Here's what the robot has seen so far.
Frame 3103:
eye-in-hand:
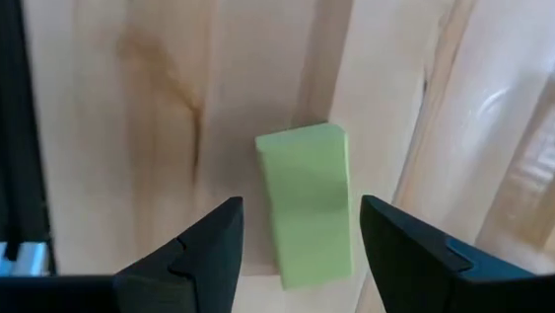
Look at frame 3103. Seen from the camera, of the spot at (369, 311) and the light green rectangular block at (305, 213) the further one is the spot at (369, 311).
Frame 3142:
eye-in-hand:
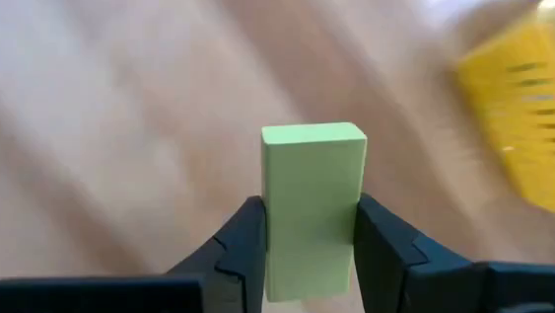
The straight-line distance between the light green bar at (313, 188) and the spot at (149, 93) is 80 mm.
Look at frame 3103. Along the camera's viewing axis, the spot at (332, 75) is 113 mm out.
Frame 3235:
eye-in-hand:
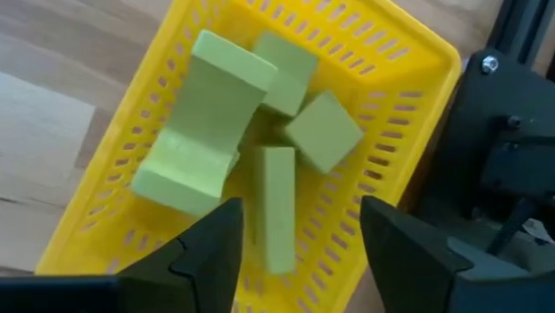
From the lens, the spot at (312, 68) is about 146 mm away.
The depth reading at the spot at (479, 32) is 209 mm.
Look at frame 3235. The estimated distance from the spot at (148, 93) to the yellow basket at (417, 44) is 114 mm.
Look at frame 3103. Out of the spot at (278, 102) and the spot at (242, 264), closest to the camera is the spot at (278, 102).
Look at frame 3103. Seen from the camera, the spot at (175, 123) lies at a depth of 110 mm.
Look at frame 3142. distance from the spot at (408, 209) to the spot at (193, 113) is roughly 116 mm
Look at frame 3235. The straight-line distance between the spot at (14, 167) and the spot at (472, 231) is 251 mm.
